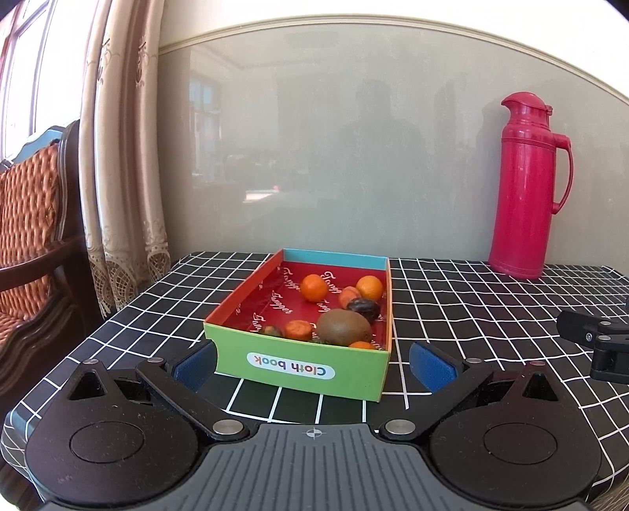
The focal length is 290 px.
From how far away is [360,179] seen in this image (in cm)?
59.6

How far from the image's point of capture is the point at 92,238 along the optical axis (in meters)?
0.525

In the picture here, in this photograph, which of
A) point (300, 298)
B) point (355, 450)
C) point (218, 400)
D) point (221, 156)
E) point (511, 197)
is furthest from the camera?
point (221, 156)

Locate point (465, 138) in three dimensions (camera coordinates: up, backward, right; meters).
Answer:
(0.288, -0.529, 0.327)

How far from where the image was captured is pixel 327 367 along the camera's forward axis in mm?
232

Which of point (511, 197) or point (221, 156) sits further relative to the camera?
point (221, 156)

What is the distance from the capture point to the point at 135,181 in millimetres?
573

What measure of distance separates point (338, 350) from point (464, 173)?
530mm

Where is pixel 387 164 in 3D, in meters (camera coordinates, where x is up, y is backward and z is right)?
(0.225, -0.577, 0.153)

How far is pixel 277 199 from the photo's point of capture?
634 mm

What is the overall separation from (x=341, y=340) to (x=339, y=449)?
228mm

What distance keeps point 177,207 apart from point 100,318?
377 millimetres

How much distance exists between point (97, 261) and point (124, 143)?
0.908 ft

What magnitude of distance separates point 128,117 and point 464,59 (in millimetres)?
764

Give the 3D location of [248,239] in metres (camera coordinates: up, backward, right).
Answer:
(0.076, -0.675, -0.155)

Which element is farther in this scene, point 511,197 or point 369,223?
point 369,223

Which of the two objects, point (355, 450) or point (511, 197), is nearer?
point (355, 450)

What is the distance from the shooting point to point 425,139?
545mm

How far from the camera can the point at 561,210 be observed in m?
0.535

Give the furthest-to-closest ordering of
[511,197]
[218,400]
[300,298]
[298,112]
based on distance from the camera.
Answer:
[298,112] > [511,197] > [300,298] > [218,400]

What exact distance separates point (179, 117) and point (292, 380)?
2.158 feet

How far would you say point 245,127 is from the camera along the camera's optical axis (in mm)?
586

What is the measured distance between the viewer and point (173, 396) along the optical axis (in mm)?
69
